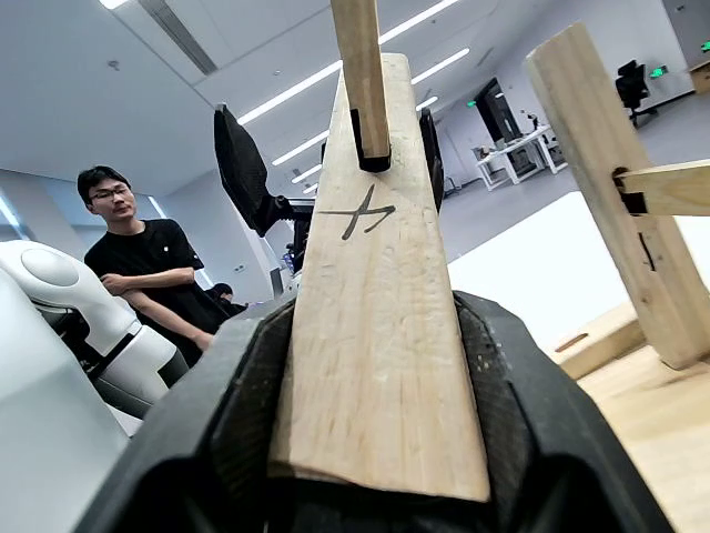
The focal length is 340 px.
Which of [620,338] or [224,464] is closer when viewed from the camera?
[224,464]

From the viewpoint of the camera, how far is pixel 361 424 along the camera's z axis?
6.9 centimetres

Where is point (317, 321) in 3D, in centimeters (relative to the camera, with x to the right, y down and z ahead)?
(-1.2, 1.0, 8.7)

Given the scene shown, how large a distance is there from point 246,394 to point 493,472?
0.048 meters

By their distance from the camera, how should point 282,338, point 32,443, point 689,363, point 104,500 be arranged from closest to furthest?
point 104,500 < point 282,338 < point 32,443 < point 689,363

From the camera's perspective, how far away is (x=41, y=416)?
0.178 m

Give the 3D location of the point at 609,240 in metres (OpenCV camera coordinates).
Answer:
(0.161, -0.028, 0.224)

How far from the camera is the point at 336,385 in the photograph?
7.5 centimetres

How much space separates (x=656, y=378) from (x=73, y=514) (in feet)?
1.186

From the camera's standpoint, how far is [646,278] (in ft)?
0.716

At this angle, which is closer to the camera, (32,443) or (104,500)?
(104,500)

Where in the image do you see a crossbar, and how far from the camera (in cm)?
[671, 187], 17.5 cm

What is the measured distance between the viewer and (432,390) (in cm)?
7.3

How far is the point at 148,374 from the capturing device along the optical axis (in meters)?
0.300

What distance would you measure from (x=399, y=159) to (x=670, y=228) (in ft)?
0.643

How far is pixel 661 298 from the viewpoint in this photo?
21.9 centimetres

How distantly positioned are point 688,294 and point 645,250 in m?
0.042

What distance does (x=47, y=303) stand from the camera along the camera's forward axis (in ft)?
0.812
